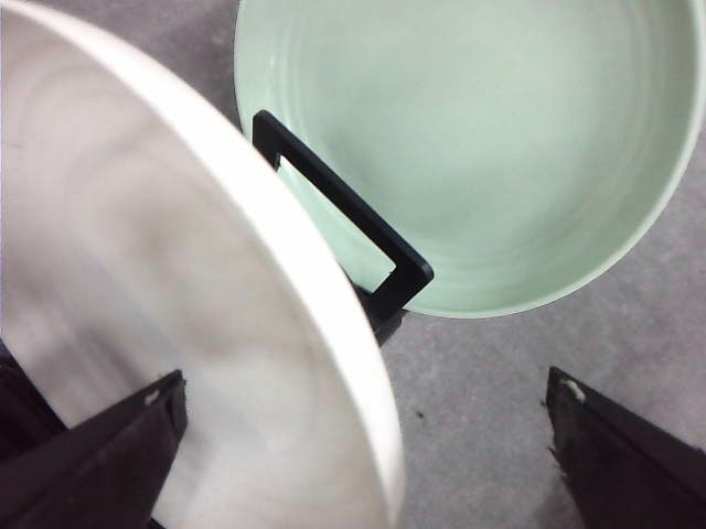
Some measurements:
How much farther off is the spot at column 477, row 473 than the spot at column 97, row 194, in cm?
10.9
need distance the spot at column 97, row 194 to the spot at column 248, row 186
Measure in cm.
9.2
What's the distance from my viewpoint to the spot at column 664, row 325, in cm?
31.7
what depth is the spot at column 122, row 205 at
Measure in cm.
15.6
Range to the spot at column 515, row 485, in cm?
27.2
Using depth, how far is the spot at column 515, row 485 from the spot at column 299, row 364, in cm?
18.6
